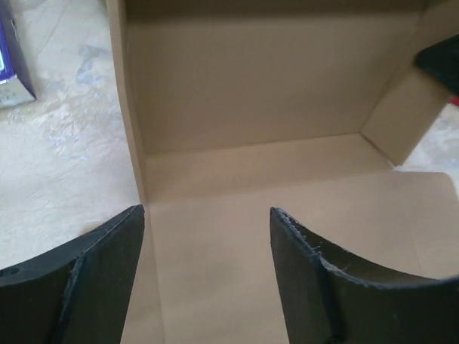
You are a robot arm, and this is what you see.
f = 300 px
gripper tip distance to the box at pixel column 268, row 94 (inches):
6
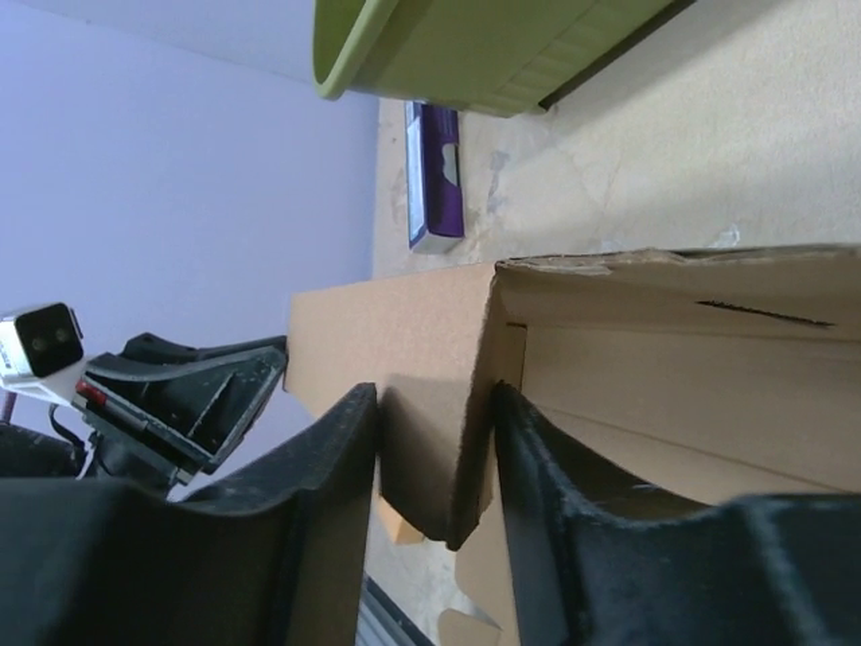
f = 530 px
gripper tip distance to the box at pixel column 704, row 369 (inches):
7
